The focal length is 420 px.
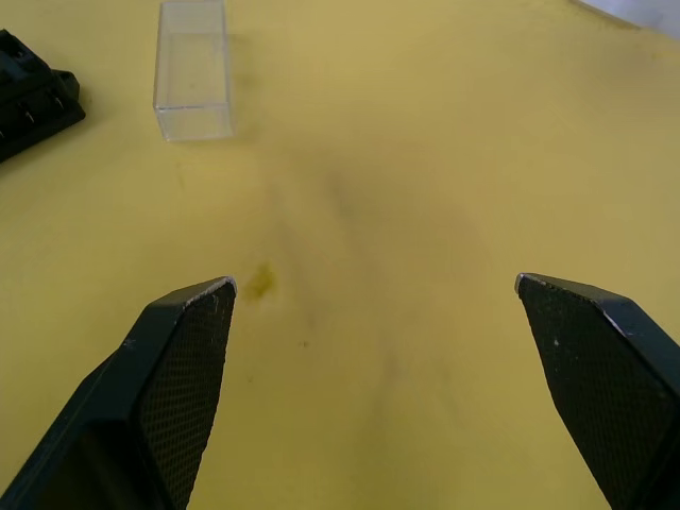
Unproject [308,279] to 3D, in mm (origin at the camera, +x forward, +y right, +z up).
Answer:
(172, -14, -11)

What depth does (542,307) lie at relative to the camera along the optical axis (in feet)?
0.306

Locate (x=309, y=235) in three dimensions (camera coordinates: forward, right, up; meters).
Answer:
(0.183, -0.014, 0.008)

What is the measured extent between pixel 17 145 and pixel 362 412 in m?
0.193

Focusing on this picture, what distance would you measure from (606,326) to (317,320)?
0.109 m

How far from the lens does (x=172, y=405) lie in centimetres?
6.6

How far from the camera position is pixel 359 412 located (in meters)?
0.143

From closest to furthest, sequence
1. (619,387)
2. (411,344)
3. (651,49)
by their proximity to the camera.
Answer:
(619,387) → (411,344) → (651,49)

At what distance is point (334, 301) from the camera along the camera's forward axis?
16.9 cm

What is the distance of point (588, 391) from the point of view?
0.246 ft

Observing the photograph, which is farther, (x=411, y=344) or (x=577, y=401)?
(x=411, y=344)

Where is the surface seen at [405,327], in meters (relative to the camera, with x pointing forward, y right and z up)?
(0.165, 0.025, -0.029)

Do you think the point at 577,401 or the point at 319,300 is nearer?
the point at 577,401

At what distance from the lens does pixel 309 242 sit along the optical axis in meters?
0.181

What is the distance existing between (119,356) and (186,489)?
0.027 meters

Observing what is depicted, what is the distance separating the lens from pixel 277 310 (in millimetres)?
164

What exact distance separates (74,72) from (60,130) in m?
0.037

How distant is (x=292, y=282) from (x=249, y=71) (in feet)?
0.420

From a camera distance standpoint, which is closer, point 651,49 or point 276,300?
point 276,300

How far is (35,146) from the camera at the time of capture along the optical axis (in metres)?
0.190

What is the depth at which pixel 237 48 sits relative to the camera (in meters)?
0.236

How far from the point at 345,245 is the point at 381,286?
0.079ft

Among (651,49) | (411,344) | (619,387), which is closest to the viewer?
(619,387)
